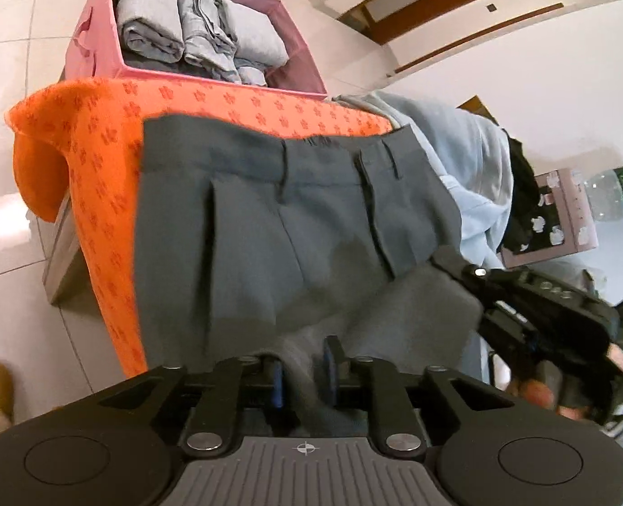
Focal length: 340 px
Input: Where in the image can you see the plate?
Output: can't see any plate
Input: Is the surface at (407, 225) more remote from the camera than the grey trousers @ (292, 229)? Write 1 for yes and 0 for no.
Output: 1
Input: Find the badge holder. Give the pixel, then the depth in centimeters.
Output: no badge holder in view
